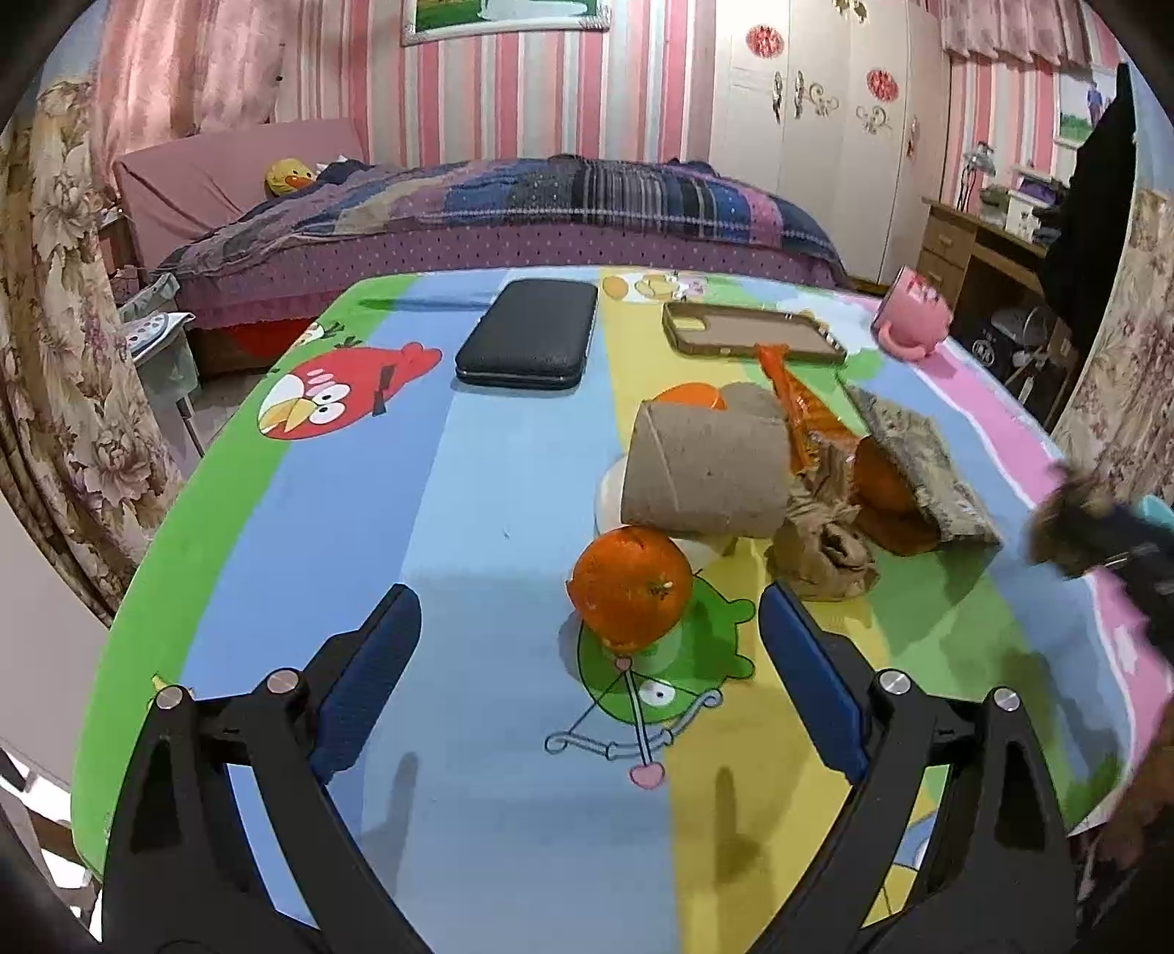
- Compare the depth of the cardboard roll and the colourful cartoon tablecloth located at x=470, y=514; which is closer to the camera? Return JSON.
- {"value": "cardboard roll"}
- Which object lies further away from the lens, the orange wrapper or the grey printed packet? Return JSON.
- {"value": "orange wrapper"}
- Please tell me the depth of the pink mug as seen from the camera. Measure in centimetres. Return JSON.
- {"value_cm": 33.3}
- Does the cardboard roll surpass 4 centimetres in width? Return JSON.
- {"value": true}
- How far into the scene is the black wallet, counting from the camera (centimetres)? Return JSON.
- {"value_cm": 28.8}
